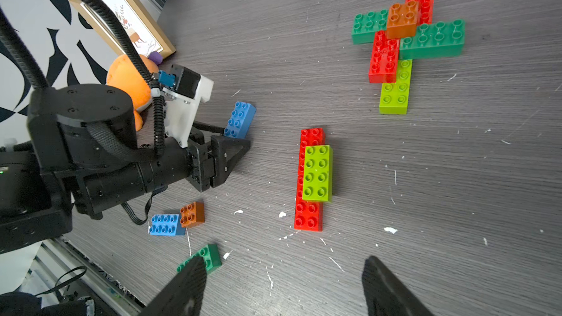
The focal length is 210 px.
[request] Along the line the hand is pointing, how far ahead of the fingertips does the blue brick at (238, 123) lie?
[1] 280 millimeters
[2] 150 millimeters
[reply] [1]
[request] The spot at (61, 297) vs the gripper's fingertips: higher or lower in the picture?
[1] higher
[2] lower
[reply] [2]
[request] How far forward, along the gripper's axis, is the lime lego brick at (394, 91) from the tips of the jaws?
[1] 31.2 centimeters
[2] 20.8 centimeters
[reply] [2]
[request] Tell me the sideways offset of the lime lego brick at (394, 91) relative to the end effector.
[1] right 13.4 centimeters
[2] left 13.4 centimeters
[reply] [1]
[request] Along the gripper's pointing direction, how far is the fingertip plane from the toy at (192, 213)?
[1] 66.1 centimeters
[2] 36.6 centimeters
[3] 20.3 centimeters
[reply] [3]
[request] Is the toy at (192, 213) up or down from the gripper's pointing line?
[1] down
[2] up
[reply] [1]
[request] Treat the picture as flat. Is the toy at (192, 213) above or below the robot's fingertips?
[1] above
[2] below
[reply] [1]
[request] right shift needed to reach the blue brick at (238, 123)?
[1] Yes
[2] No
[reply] [2]
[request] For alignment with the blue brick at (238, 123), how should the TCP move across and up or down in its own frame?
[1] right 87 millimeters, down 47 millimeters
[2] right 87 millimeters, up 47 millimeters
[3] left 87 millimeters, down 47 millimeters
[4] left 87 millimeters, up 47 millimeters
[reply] [3]
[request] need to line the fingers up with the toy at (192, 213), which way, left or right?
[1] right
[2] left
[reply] [2]
